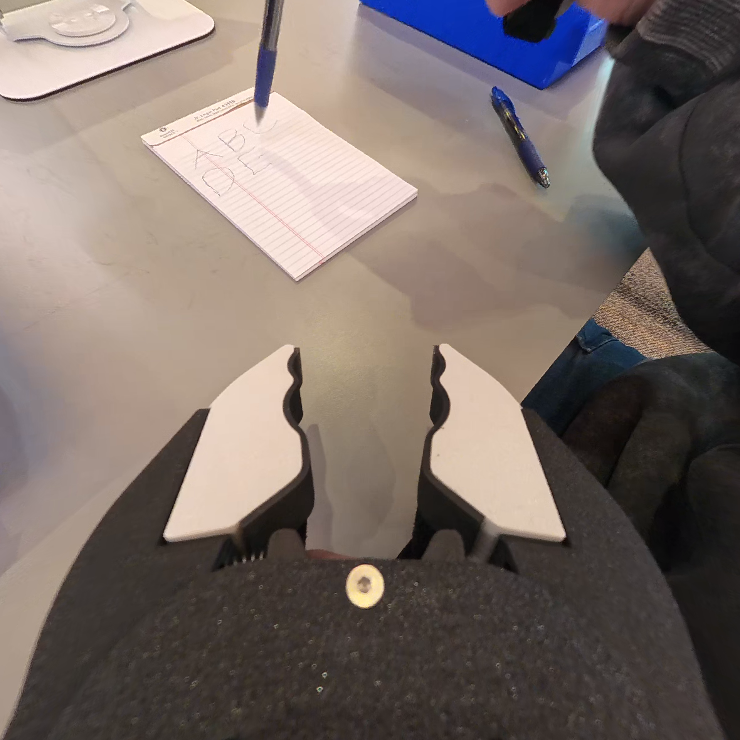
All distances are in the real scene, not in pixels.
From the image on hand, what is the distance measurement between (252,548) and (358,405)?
0.121 metres

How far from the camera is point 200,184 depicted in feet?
0.813

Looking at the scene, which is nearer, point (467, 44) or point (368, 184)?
point (368, 184)

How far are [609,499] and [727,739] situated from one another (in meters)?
0.169

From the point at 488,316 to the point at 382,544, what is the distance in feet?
0.505

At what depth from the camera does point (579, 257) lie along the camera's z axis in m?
0.233

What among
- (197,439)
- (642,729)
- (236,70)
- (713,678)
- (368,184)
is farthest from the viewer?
(236,70)

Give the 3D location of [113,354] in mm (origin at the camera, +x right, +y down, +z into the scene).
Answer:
(-157, -10, 191)

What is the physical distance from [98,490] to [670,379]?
0.429 meters

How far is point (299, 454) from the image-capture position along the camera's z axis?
7.6cm

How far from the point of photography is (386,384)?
189mm

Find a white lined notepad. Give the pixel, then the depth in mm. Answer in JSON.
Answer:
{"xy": [280, 180], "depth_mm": 253}

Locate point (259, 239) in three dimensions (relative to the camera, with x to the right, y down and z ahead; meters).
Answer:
(-0.081, -0.097, 0.229)

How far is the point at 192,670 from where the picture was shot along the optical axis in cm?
4.1

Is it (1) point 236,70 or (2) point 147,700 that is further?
(1) point 236,70

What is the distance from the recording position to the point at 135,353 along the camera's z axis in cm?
19.1

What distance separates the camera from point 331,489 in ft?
0.540

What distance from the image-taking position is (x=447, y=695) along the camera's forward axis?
0.039 meters
